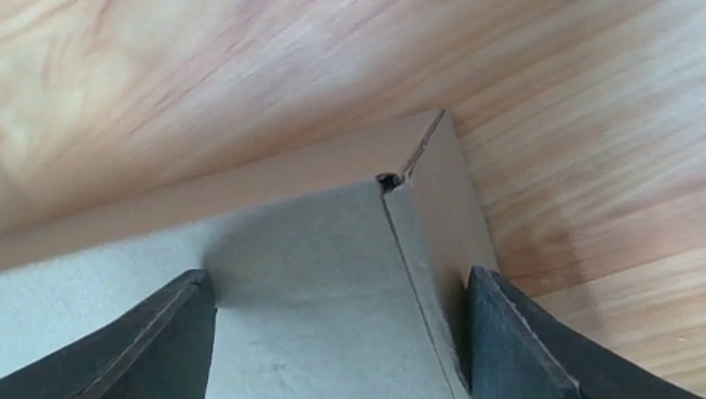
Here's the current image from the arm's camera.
Query: Are the camera and point (207, 207) separated by more than 10 in? True or false?
Result: false
Query: Distance of point (100, 370) relative to point (404, 207)? Tell me briefly.
Result: Close to 2.4 in.
Query: Estimate the camera's range to point (634, 63). Tell me briefly.
Result: 6.1 in.
Query: How far away does point (434, 360) sit from the point where this was shot? Answer in a sentence.
Result: The depth is 5.4 in.
